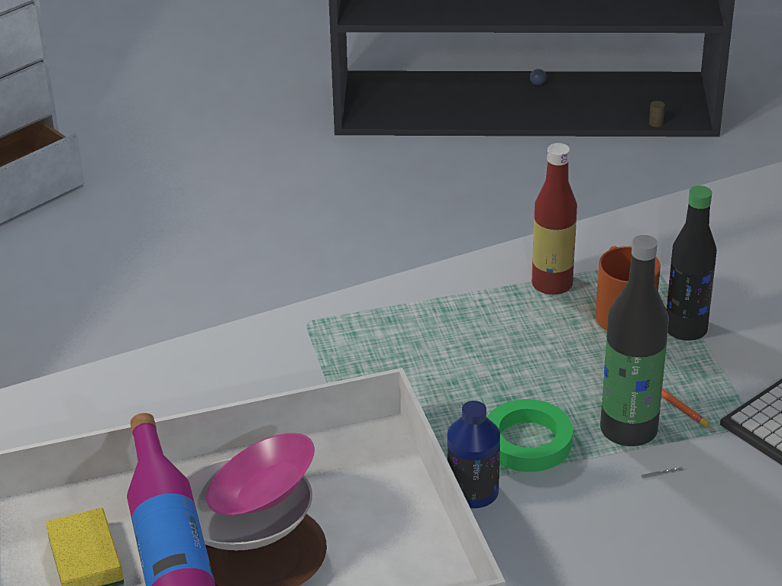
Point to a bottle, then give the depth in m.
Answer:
(692,270), 2.440 m

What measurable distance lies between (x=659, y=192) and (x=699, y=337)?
1474 millimetres

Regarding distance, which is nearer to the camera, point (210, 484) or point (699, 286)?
point (210, 484)

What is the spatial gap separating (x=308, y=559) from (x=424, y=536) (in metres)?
0.149

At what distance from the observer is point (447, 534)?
7.278ft

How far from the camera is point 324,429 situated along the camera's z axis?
237.6 cm

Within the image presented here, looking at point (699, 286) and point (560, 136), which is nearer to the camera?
point (699, 286)

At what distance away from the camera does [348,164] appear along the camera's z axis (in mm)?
4064

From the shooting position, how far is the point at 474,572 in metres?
2.164

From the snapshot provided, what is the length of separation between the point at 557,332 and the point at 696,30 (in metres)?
1.624

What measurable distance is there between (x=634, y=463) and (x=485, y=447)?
23.3cm

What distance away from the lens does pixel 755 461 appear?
2.318 meters

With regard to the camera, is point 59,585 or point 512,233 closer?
point 59,585

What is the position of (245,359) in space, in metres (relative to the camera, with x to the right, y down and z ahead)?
(-0.202, 0.092, 2.499)

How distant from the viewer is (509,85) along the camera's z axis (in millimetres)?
4290

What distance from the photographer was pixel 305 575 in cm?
214.6

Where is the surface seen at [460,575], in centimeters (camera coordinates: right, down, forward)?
(8.3, 34.0, 216.3)

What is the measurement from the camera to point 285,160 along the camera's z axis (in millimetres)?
4081
